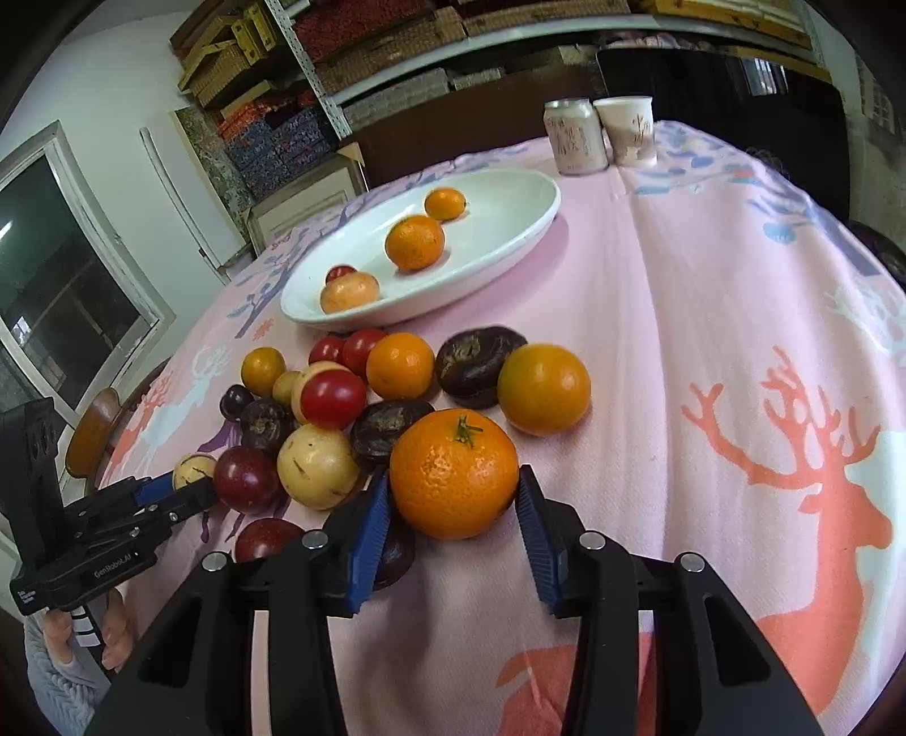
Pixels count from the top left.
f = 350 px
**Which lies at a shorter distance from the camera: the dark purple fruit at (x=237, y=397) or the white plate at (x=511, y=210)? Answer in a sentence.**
It's the dark purple fruit.

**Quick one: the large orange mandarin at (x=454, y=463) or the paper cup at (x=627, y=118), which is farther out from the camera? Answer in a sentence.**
The paper cup, it's more distant.

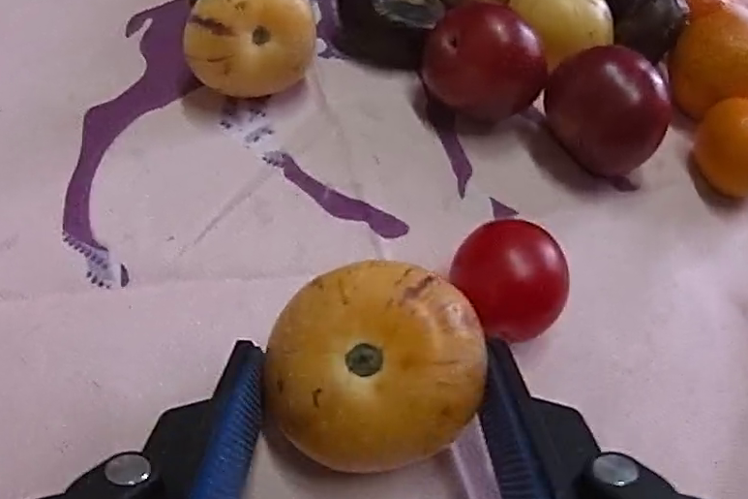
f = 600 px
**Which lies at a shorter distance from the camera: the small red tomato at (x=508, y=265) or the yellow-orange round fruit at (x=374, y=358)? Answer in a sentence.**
It's the yellow-orange round fruit.

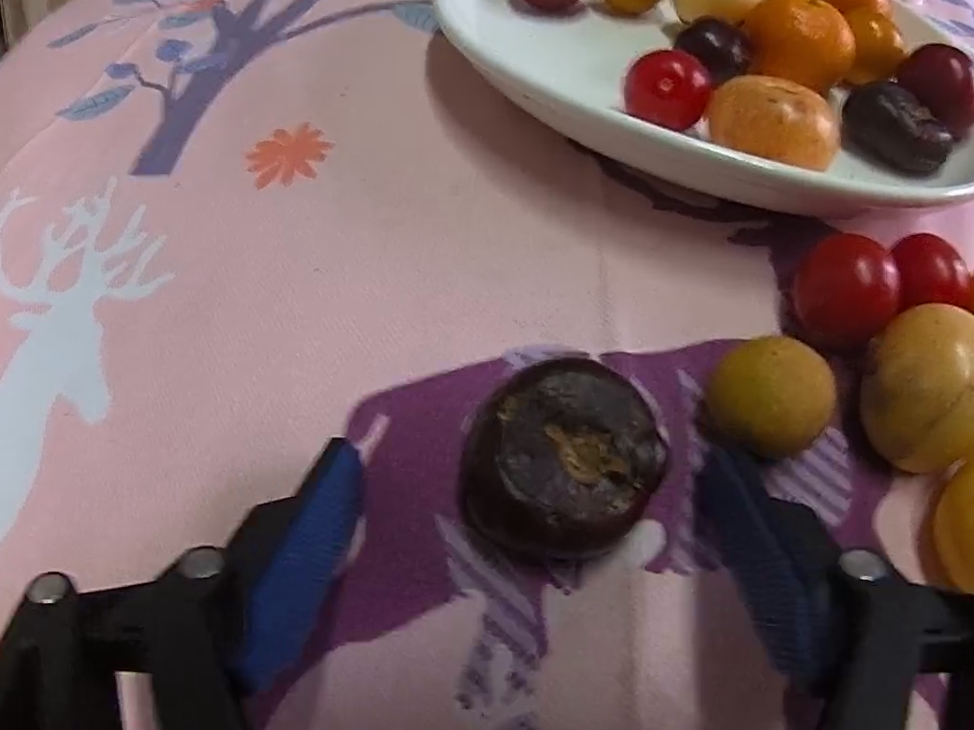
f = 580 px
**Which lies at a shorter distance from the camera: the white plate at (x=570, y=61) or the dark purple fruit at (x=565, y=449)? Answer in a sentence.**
It's the dark purple fruit.

